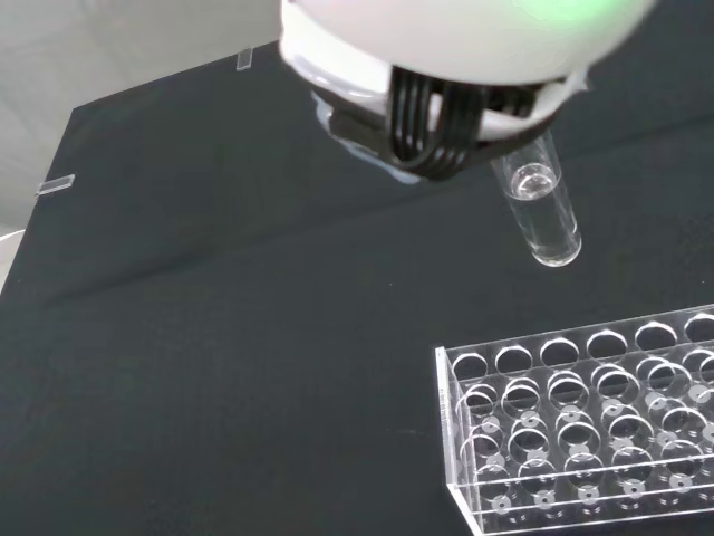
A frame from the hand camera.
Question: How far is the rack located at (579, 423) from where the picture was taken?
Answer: about 15.8 inches

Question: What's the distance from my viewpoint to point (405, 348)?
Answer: about 18.8 inches

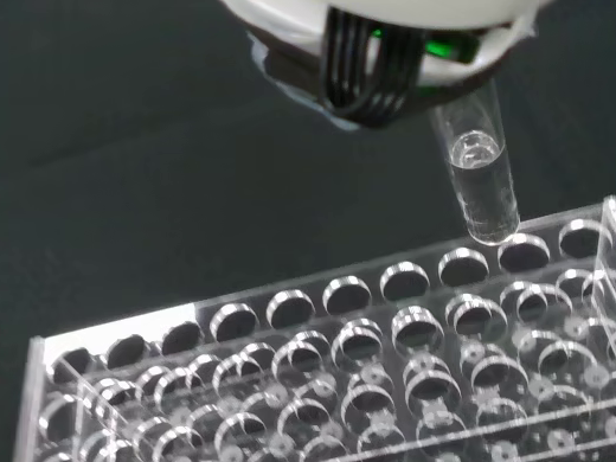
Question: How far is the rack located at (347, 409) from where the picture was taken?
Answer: about 13.3 inches

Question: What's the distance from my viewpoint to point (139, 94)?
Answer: about 20.6 inches

